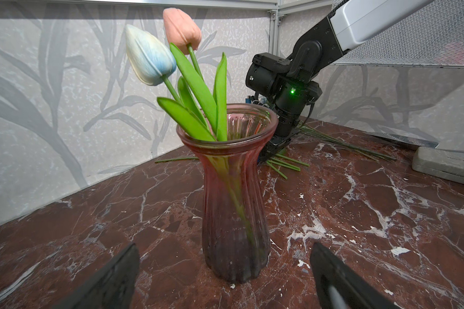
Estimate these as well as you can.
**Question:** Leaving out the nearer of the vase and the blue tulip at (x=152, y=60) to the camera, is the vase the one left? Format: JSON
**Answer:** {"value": "yes"}

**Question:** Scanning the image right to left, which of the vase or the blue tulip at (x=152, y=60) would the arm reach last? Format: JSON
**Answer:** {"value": "the blue tulip"}

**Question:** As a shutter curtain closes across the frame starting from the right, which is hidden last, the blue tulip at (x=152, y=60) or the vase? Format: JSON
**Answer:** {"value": "the blue tulip"}

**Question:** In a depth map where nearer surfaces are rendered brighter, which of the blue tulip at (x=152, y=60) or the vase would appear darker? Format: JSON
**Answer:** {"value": "the vase"}

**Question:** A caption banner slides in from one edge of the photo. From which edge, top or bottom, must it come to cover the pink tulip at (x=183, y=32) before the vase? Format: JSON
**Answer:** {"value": "top"}

